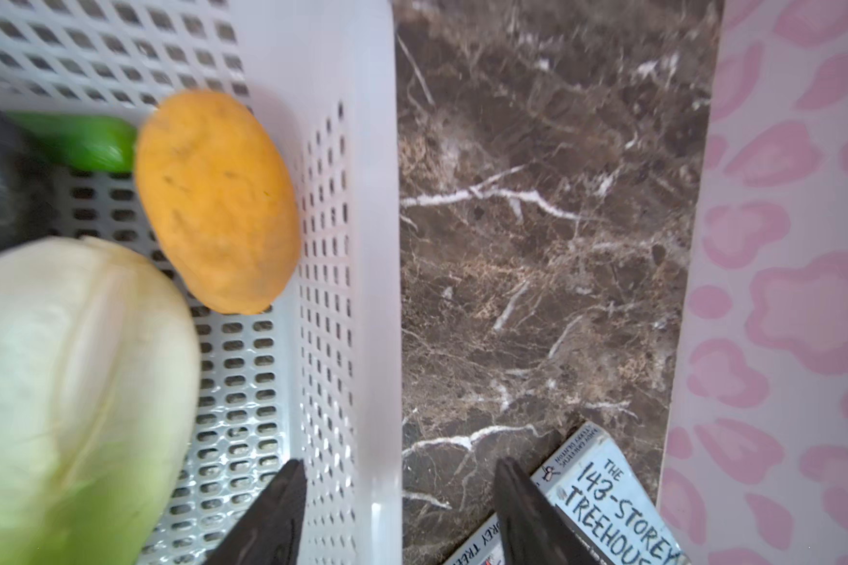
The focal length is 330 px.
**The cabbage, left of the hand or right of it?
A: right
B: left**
B

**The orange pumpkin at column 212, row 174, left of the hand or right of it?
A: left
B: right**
A

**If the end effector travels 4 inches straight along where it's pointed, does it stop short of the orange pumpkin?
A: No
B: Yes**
A

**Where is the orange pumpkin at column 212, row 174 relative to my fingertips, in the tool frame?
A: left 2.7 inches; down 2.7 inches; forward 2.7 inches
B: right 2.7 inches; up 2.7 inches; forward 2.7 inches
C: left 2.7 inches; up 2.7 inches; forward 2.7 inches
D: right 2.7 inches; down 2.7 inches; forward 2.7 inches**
C

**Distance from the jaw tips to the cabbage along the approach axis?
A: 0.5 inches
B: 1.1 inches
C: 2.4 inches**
B

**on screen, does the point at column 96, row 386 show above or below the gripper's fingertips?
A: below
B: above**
B

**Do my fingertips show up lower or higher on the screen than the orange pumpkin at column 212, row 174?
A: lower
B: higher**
A

